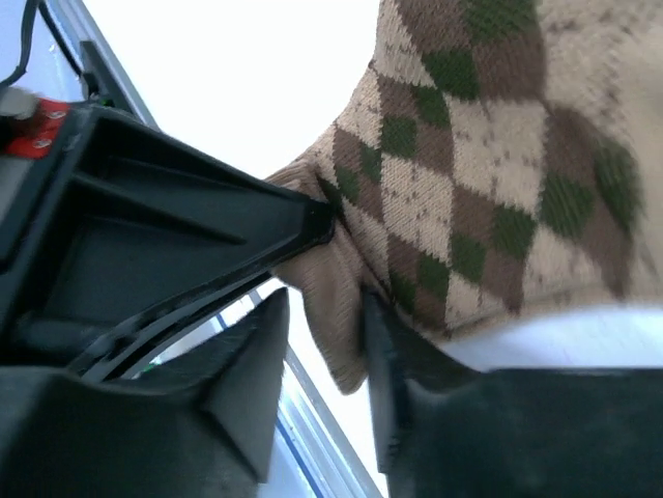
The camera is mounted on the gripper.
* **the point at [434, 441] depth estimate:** 67 millimetres
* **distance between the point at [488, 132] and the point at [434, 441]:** 70 millimetres
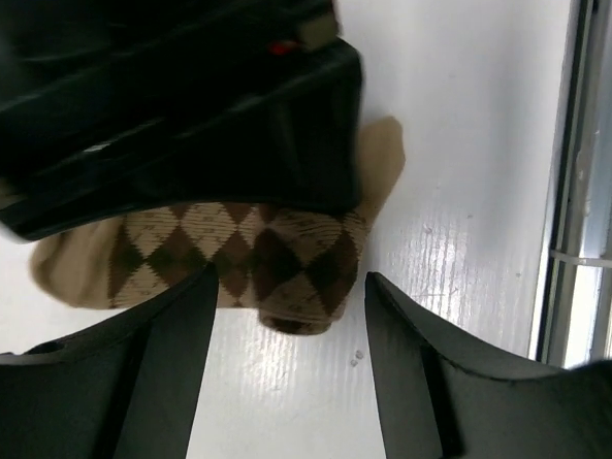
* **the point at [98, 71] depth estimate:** 79 millimetres
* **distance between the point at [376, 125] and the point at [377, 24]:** 50 millimetres
